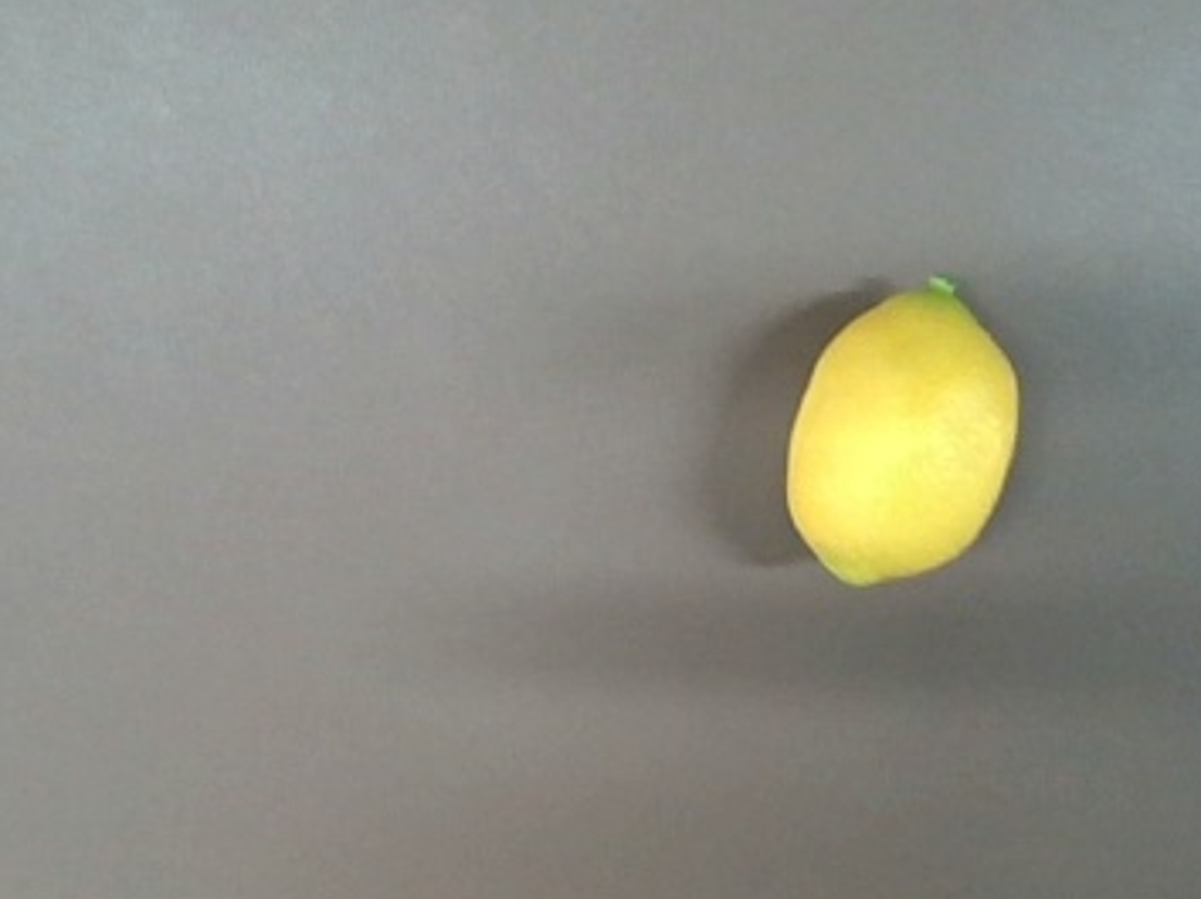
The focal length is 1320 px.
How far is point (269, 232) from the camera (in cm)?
42.4
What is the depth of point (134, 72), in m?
0.412
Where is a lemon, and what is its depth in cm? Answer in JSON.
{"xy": [904, 418], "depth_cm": 37.2}
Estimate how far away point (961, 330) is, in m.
0.378
